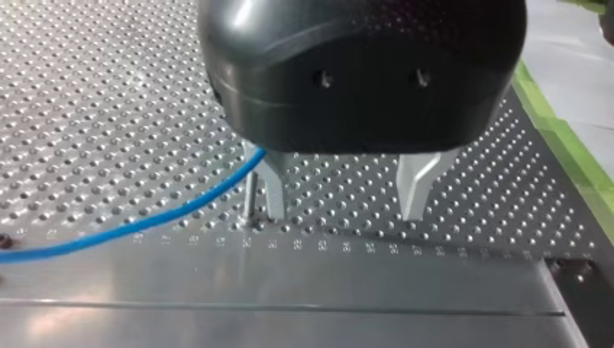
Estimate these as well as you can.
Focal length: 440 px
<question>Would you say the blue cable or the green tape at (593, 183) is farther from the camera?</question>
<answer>That's the green tape.</answer>
